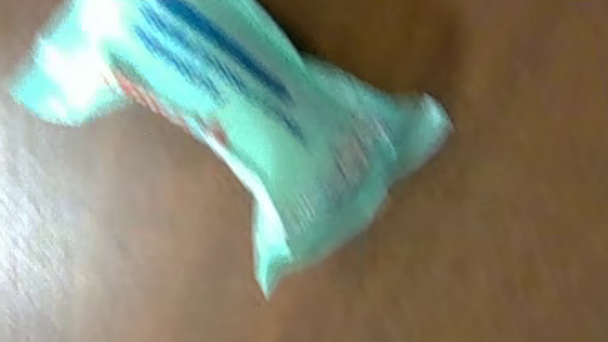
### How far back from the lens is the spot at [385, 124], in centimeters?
Around 19.0 centimeters.

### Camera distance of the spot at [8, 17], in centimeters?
Around 21.2 centimeters.

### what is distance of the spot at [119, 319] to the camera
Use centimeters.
Around 27.5 centimeters.

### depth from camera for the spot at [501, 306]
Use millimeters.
Around 248 millimeters.

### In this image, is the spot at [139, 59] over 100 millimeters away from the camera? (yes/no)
Yes.

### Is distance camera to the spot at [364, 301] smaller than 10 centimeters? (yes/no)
No.

